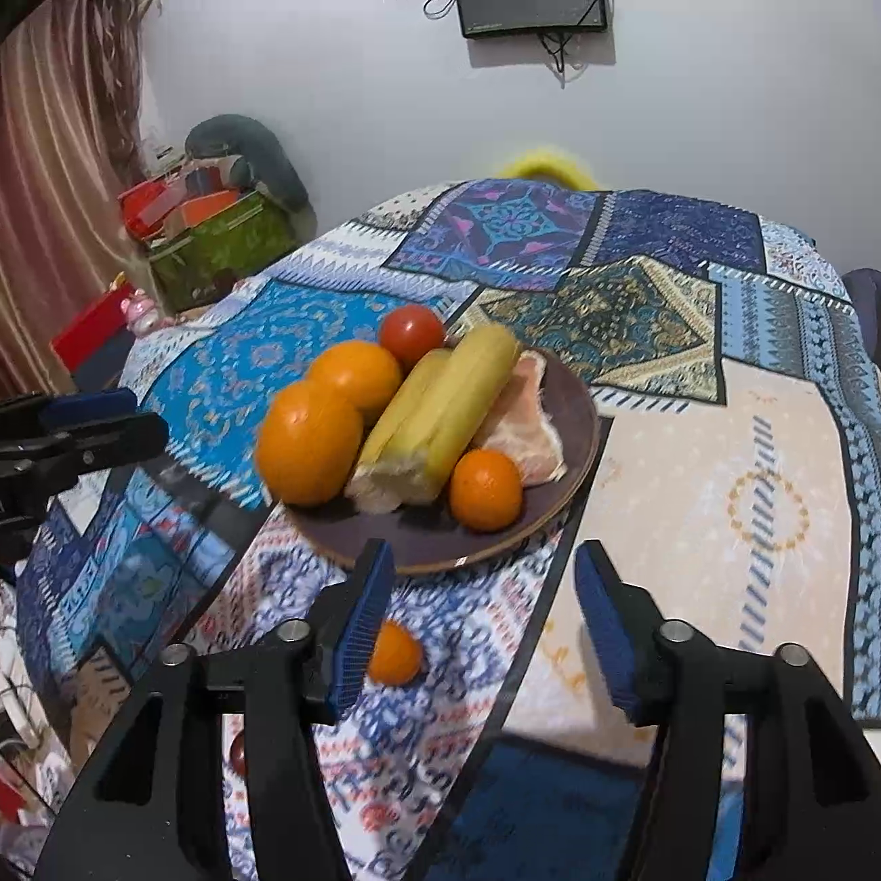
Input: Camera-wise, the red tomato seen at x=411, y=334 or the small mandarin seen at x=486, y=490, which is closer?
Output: the small mandarin
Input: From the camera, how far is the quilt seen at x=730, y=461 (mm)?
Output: 213 millimetres
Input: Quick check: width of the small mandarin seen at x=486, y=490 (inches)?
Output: 1.3 inches
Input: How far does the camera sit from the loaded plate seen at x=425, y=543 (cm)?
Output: 19.6 centimetres
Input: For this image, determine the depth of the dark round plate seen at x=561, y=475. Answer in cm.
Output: 20.7 centimetres
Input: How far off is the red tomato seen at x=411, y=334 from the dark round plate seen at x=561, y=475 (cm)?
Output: 13.7 centimetres
